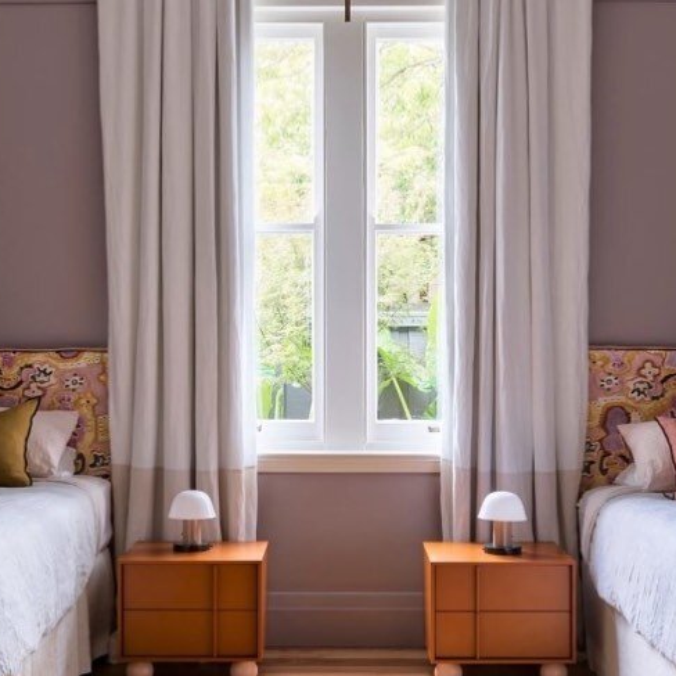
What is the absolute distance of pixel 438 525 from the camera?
165 inches

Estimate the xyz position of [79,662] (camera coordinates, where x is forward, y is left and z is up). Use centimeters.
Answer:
(362, 87, -110)

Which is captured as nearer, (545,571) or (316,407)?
(545,571)

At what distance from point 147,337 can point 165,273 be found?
248 millimetres

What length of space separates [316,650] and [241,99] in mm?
2129

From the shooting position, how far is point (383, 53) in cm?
435

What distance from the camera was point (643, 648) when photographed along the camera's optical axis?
3222 millimetres

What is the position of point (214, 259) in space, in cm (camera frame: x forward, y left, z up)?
(403, 46, 29)

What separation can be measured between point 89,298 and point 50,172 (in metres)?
0.51

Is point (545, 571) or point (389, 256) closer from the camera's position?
point (545, 571)

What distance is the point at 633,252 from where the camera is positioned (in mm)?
4173

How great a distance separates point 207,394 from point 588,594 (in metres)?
1.59

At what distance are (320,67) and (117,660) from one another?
7.87ft

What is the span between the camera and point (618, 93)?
4172mm

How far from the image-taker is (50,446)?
3.96 metres

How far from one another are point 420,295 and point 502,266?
0.44 metres

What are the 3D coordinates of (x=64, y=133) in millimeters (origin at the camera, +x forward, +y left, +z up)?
(4210, 1064, 794)

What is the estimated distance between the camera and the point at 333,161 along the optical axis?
14.0ft

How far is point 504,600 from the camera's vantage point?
3.60 meters

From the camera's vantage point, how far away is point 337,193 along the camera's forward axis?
14.0 ft
